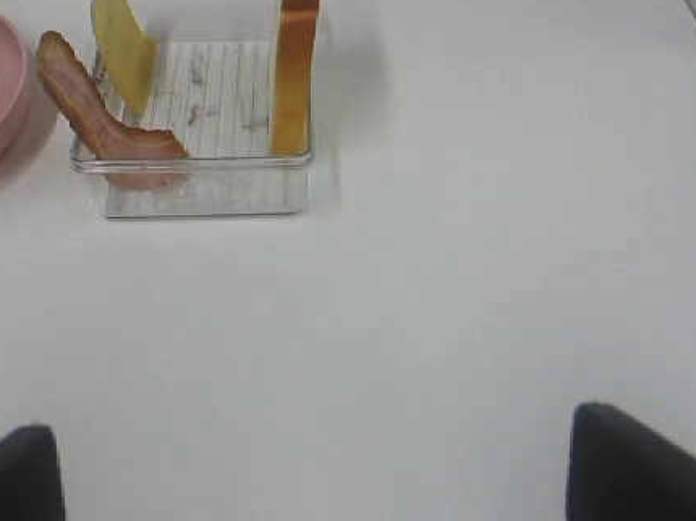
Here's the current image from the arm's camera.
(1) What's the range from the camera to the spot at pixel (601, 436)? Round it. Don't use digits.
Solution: eleven centimetres
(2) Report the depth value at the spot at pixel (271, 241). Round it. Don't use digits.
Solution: forty-six centimetres
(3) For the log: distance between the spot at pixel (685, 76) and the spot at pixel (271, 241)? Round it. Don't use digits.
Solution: thirty-one centimetres
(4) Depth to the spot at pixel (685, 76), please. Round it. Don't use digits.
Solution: fifty-six centimetres
